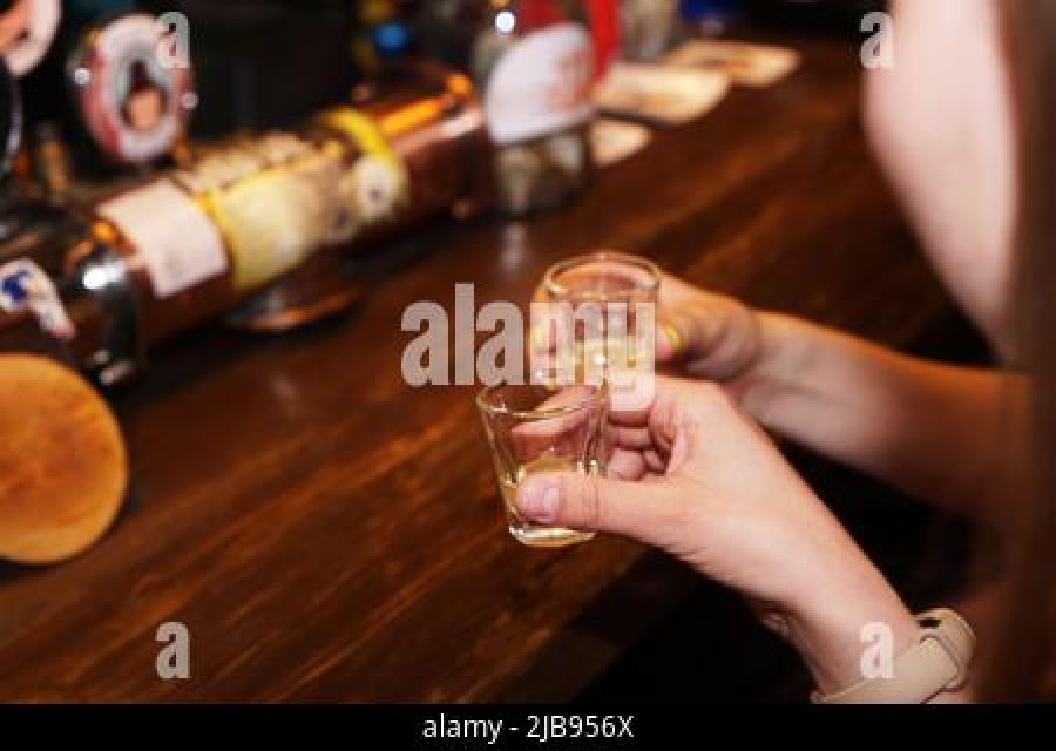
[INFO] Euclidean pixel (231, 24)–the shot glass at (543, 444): 405 mm
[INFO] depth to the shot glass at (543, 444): 727 mm
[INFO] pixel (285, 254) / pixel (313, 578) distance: 180 mm
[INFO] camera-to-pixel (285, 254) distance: 891 mm
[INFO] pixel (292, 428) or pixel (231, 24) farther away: Pixel (231, 24)
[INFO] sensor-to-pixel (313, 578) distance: 767 mm
